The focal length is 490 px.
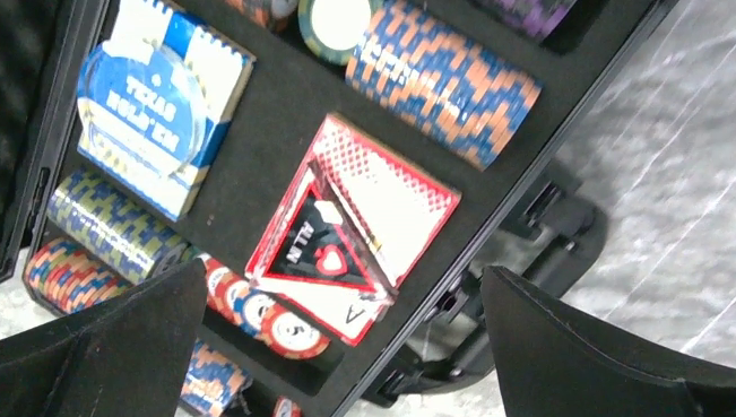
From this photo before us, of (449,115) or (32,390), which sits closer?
(32,390)

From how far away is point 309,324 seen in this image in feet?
0.817

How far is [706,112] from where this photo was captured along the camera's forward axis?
0.724 ft

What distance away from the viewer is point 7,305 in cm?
39.1

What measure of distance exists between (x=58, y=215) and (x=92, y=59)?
87 mm

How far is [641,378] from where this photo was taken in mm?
67

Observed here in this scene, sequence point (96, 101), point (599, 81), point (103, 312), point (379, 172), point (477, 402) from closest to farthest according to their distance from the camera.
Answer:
point (103, 312), point (599, 81), point (379, 172), point (96, 101), point (477, 402)

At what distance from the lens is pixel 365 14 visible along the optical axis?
20.6 centimetres

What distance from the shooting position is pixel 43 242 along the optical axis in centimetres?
28.6

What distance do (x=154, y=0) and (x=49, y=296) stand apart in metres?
0.180

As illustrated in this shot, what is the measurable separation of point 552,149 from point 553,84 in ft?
0.082

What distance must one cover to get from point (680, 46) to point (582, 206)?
0.267 feet

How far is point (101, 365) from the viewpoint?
3.52 inches

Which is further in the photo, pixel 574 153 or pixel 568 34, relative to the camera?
pixel 574 153

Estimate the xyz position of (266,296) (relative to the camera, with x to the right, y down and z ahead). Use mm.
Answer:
(-56, 48, 267)

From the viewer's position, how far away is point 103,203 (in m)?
0.250

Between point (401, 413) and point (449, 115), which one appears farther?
point (401, 413)

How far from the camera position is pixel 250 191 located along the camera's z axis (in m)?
0.234

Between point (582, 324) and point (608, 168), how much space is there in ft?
0.551

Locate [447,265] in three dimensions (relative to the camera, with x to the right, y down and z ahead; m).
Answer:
(0.035, 0.025, 0.219)

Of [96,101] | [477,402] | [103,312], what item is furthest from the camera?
[477,402]

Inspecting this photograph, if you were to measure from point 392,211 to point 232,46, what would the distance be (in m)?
0.097

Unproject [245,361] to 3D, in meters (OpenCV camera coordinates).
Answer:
(-0.068, 0.085, 0.270)
